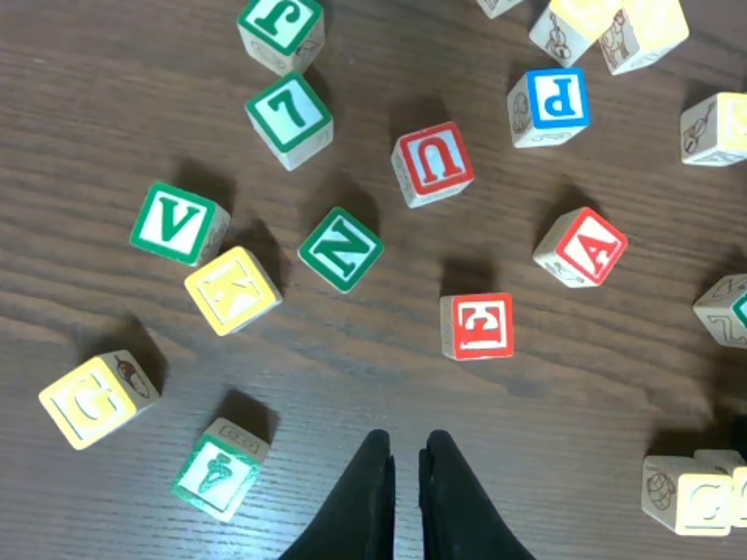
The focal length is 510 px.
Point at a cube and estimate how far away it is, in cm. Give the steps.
Position in the image: (584, 246)
Edges: (559, 278), (604, 219)
Size in the image = √((604 − 559)² + (278 − 219)²) = 74 px
True size ≈ 3.7 cm
Depth = focal length × true size / size in the image = 510 × 3.7 / 74 = 25.5 cm
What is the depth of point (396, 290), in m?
0.26
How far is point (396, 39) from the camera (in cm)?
27.0
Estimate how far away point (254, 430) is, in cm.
25.2
